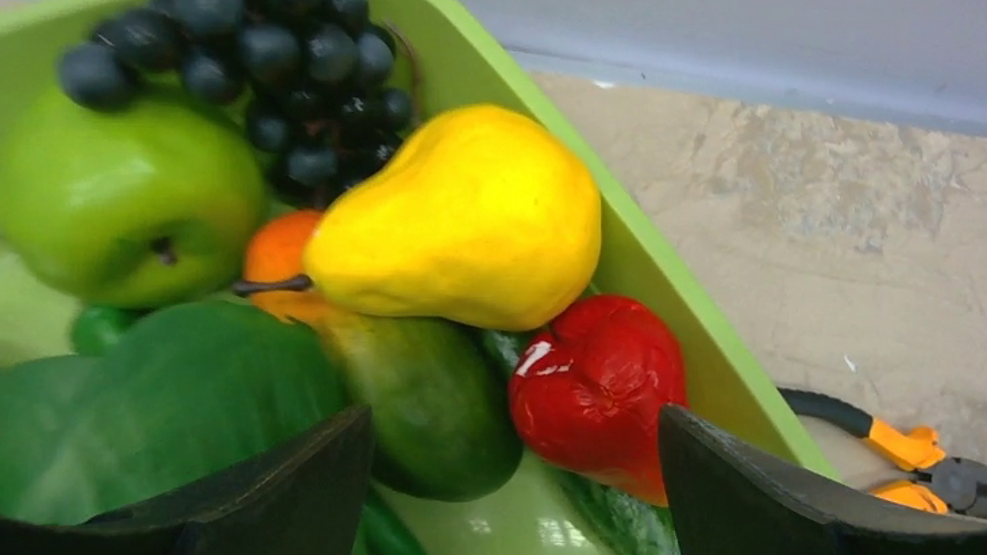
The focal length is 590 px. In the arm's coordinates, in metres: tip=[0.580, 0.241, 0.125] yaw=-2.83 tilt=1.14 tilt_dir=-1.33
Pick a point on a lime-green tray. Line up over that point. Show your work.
Lime-green tray: pixel (509, 542)
Going straight down, the gripper lands at: (491, 441)
Offset right in the image ~ 0.013 m
Offset up in the image ~ -0.032 m
Image right, in the arm's axes = (cos(yaw), sin(yaw)) = (cos(-2.83), sin(-2.83)) = (-0.952, -0.307)
Image up, in the arm's axes = (-sin(yaw), cos(yaw)) = (0.307, -0.952)
Move = offset right * image right + offset up * image up = 0.013 * (-0.952, -0.307) + (-0.032) * (0.307, -0.952) = (-0.022, 0.026) m
Target = tip + move = (0.580, 0.241) + (-0.022, 0.026) = (0.558, 0.267) m
Length of the move = sqrt((-0.022)**2 + 0.026**2) = 0.034 m
Lined up already (within 0.02 m)? 0.034 >= 0.02, so no
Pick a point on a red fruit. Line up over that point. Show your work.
Red fruit: pixel (593, 384)
Going straight down, the gripper lands at: (491, 441)
Offset right in the image ~ 0.026 m
Offset up in the image ~ 0.012 m
Image right, in the arm's axes = (cos(yaw), sin(yaw)) = (cos(-2.83), sin(-2.83)) = (-0.952, -0.307)
Image up, in the arm's axes = (-sin(yaw), cos(yaw)) = (0.307, -0.952)
Move = offset right * image right + offset up * image up = 0.026 * (-0.952, -0.307) + 0.012 * (0.307, -0.952) = (-0.021, -0.019) m
Target = tip + move = (0.580, 0.241) + (-0.021, -0.019) = (0.559, 0.222) m
Length of the move = sqrt((-0.021)**2 + (-0.019)**2) = 0.028 m
Lined up already (within 0.02 m)? 0.028 >= 0.02, so no
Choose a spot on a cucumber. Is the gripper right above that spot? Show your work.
Cucumber: pixel (628, 523)
Going straight down, the gripper lands at: (491, 441)
Offset right in the image ~ 0.053 m
Offset up in the image ~ -0.025 m
Image right, in the arm's axes = (cos(yaw), sin(yaw)) = (cos(-2.83), sin(-2.83)) = (-0.952, -0.307)
Image up, in the arm's axes = (-sin(yaw), cos(yaw)) = (0.307, -0.952)
Move = offset right * image right + offset up * image up = 0.053 * (-0.952, -0.307) + (-0.025) * (0.307, -0.952) = (-0.058, 0.008) m
Target = tip + move = (0.580, 0.241) + (-0.058, 0.008) = (0.522, 0.249) m
Length of the move = sqrt((-0.058)**2 + 0.008**2) = 0.059 m
Lined up (within 0.02 m)? 0.059 >= 0.02, so no
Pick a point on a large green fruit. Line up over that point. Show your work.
Large green fruit: pixel (127, 191)
Going straight down, the gripper lands at: (491, 441)
Offset right in the image ~ -0.111 m
Offset up in the image ~ 0.065 m
Image right, in the arm's axes = (cos(yaw), sin(yaw)) = (cos(-2.83), sin(-2.83)) = (-0.952, -0.307)
Image up, in the arm's axes = (-sin(yaw), cos(yaw)) = (0.307, -0.952)
Move = offset right * image right + offset up * image up = -0.111 * (-0.952, -0.307) + 0.065 * (0.307, -0.952) = (0.126, -0.028) m
Target = tip + move = (0.580, 0.241) + (0.126, -0.028) = (0.706, 0.213) m
Length of the move = sqrt(0.126**2 + (-0.028)**2) = 0.129 m
Lined up already (within 0.02 m)? 0.129 >= 0.02, so no
